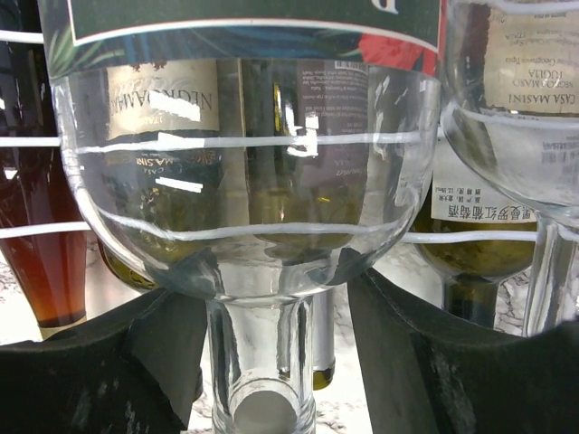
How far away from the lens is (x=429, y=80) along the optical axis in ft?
0.245

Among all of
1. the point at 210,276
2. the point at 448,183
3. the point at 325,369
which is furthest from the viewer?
the point at 325,369

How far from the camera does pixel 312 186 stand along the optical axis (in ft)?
0.239

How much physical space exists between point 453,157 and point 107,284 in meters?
0.270

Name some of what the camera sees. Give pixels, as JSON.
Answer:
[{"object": "clear glass wine bottle", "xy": [245, 181]}]

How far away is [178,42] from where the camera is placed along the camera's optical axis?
61mm

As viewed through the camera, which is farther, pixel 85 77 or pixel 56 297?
pixel 56 297

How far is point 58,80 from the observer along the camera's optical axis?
0.075 meters

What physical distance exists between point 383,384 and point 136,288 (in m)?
0.170

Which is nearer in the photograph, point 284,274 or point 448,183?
point 284,274

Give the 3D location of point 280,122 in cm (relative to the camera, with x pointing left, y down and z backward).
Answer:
(0.2, -1.8, -6.6)

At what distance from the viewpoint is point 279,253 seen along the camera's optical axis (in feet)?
0.261

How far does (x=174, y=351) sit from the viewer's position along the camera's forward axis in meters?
0.099

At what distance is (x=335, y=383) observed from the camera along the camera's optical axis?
0.912 feet

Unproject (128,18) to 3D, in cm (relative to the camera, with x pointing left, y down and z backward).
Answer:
(2.9, -3.5, -6.2)

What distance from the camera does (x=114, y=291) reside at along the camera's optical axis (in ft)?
0.944

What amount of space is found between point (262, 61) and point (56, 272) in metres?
0.237
